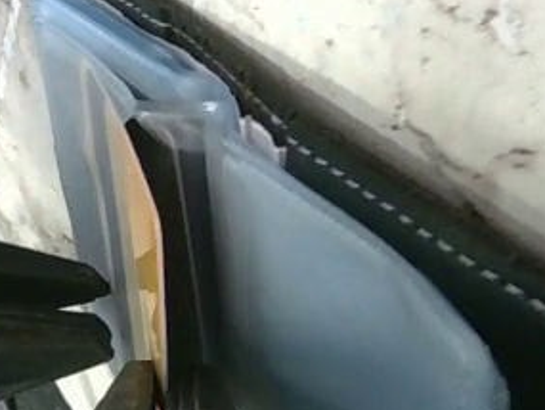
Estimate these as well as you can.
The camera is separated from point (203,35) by 13.5 centimetres.
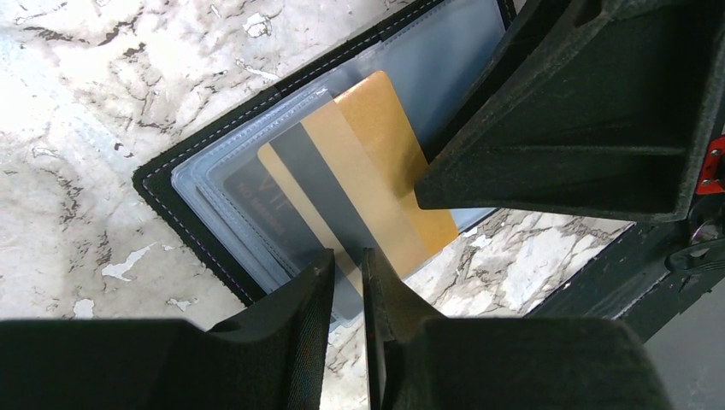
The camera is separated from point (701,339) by 33.7 centimetres.
